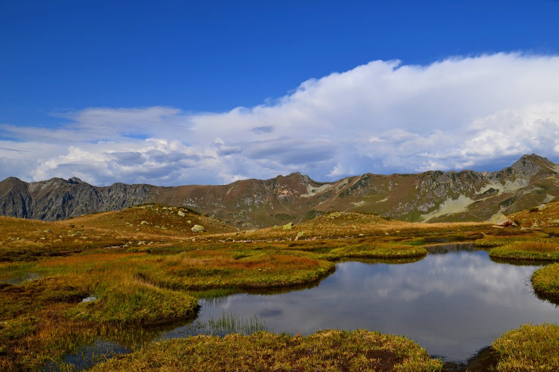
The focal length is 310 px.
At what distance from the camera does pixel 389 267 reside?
4156 centimetres

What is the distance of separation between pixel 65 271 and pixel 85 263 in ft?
15.3

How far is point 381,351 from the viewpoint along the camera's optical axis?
51.2 ft

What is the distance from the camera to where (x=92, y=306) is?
23922 mm

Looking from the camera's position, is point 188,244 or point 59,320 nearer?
point 59,320

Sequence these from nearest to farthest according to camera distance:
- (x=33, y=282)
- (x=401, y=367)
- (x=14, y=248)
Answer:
(x=401, y=367), (x=33, y=282), (x=14, y=248)

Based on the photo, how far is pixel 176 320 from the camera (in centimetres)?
2291

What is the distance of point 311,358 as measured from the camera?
1476cm

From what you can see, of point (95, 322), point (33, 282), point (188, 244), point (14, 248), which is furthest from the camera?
point (188, 244)

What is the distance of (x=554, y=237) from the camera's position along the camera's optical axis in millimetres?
57781

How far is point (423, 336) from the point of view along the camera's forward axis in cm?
1847

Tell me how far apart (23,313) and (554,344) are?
32.7 metres

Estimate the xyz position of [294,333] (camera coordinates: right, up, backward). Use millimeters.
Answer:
(935, -9133, -19266)

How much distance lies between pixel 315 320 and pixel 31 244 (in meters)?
70.2

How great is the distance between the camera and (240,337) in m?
18.0

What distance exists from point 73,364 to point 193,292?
1556cm

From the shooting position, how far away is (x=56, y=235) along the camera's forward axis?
257 feet

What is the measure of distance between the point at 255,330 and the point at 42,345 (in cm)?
1215

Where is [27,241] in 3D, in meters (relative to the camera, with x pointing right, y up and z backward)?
(-55.38, -12.14, -68.62)

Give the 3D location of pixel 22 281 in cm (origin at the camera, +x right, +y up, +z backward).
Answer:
(-2921, -1081, -3541)

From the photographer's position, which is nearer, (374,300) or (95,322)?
(95,322)

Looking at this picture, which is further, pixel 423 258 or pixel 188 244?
pixel 188 244

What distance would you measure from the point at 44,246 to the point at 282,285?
60.1m
